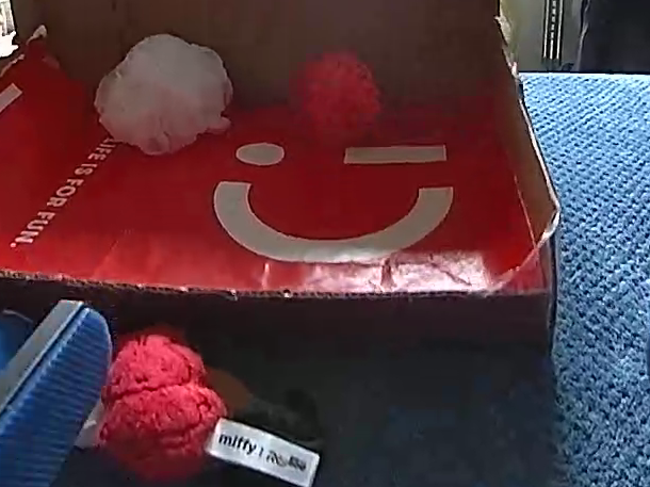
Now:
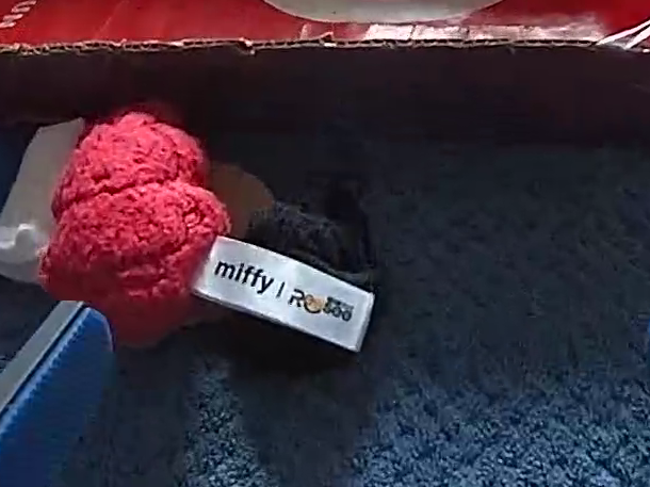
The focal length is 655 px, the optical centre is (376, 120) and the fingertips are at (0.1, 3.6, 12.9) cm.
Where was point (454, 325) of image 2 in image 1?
[372, 475]
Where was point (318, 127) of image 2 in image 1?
[278, 345]
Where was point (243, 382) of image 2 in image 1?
out of view
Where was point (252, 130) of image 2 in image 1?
[230, 343]
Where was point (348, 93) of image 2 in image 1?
[299, 323]
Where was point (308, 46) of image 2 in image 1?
[272, 296]
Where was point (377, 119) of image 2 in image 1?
[320, 340]
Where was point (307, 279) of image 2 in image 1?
[277, 446]
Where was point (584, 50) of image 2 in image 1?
[458, 298]
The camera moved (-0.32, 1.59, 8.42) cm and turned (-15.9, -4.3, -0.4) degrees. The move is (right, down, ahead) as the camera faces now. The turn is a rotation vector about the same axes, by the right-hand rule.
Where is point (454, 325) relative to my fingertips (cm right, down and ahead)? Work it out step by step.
Match in image 1: (372, 475)
Lens distortion: too large to triangulate
Estimated depth ≈ 14.5 cm
Right of the camera ≈ 1.8 cm
Down from the camera ≈ 4.7 cm
From the fingertips = (right, down, depth) − fingertips = (1.8, 4.7, 14.5) − (0.1, 3.6, 12.9) = (1.7, 1.1, 1.6) cm
If I closed now, would that point be between the fingertips? maybe
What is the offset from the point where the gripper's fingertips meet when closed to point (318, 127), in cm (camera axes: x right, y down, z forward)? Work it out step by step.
Match in image 1: (278, 345)
Lens distortion: too large to triangulate
Estimated depth ≈ 18.9 cm
Right of the camera = (x − centre x) × depth / focal length = (318 − 376) × 18.9 / 655 = -1.7 cm
Down from the camera = (y − centre y) × depth / focal length = (127 − 120) × 18.9 / 655 = 0.2 cm
From the fingertips = (right, down, depth) − fingertips = (-1.7, 0.2, 18.9) − (0.1, 3.6, 12.9) = (-1.8, -3.4, 6.0) cm
If I closed now, would that point be between the fingertips? no
